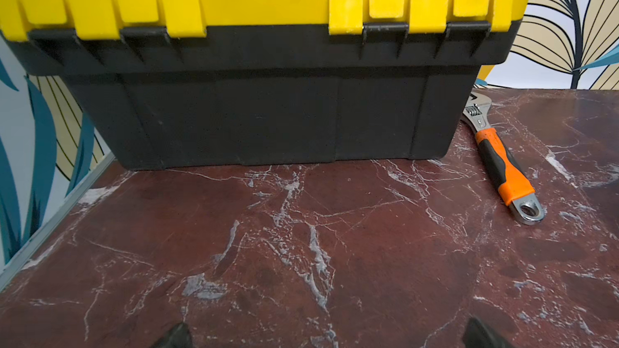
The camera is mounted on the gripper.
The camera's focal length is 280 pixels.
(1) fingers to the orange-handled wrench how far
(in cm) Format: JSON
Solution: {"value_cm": 22.9}
